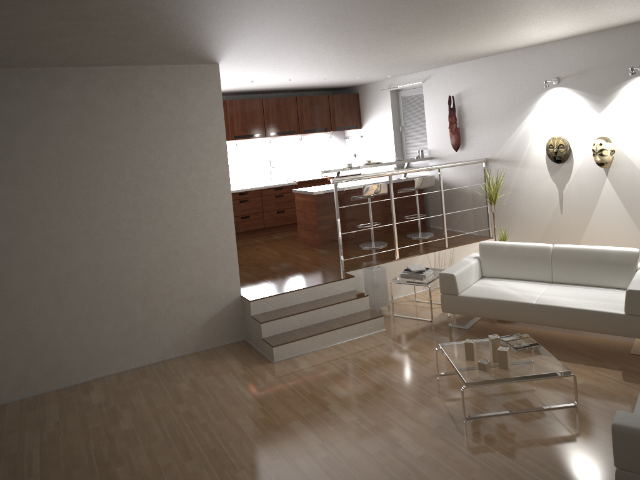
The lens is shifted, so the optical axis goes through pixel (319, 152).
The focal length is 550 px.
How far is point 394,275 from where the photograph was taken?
6.45 metres

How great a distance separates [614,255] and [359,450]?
298 cm

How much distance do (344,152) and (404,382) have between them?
628cm

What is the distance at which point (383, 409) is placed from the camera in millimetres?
3927

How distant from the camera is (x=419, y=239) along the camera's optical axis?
24.5 ft

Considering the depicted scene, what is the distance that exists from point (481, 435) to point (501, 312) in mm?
1600

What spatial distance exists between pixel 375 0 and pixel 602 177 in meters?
3.72

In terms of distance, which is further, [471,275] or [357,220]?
[357,220]

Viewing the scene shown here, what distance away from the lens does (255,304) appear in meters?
5.37

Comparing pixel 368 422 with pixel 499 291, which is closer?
pixel 368 422

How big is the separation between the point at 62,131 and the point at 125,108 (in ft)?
1.89

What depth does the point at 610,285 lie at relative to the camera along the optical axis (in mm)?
4922

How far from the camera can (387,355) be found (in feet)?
15.9

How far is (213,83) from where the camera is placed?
546 centimetres

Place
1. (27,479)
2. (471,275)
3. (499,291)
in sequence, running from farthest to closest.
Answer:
(471,275), (499,291), (27,479)

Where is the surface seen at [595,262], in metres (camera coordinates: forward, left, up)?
(5.01, -2.52, -1.01)

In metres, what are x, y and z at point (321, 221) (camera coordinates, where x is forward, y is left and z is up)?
(7.46, -0.02, -0.94)

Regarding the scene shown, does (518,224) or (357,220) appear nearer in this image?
(518,224)

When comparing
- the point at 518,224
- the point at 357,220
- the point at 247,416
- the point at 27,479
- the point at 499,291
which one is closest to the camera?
the point at 27,479

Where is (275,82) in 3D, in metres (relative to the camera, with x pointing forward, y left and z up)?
(7.76, 0.63, 1.00)

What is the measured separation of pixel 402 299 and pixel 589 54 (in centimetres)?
338

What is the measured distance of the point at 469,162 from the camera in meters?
7.02

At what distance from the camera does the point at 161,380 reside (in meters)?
4.77
